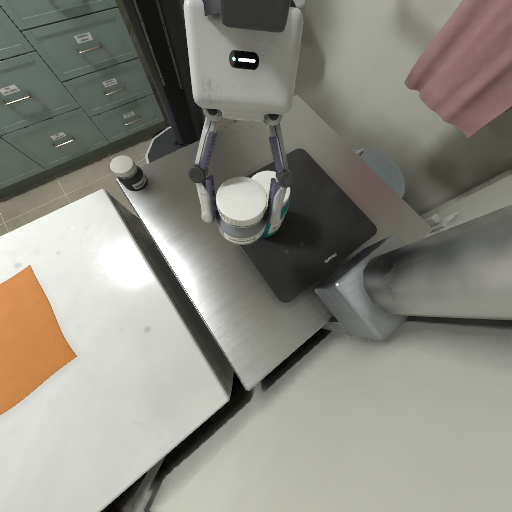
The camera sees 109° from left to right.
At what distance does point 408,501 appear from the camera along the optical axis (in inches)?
4.73

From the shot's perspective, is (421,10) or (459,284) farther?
(421,10)

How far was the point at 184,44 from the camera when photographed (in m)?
0.74

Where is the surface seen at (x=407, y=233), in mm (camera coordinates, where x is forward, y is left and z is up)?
(462, -388, 58)

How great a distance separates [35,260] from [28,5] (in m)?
1.26

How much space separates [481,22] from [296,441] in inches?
32.59

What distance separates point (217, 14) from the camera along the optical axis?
0.10m

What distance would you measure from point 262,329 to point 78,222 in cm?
47.4

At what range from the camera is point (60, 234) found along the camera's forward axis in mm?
397

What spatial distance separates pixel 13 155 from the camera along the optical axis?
1107 mm

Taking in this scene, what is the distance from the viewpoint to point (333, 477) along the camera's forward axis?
0.16m

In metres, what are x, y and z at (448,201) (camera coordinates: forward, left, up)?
(0.819, -0.874, 0.247)

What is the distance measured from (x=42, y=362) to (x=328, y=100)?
4.907ft

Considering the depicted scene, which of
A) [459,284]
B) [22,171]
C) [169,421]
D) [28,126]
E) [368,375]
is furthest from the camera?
[22,171]

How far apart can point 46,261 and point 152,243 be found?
213mm

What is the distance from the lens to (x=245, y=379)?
0.35 meters

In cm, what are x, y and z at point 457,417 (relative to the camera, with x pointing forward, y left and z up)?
(14.1, -15.8, -12.6)

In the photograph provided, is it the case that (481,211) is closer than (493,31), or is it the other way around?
(493,31)

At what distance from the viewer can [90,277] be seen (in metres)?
0.38

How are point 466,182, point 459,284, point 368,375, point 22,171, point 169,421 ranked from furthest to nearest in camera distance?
point 22,171 > point 466,182 > point 169,421 > point 368,375 > point 459,284

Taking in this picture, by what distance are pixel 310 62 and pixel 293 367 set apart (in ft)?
4.71

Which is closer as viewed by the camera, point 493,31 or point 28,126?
point 493,31

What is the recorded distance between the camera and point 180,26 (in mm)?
691
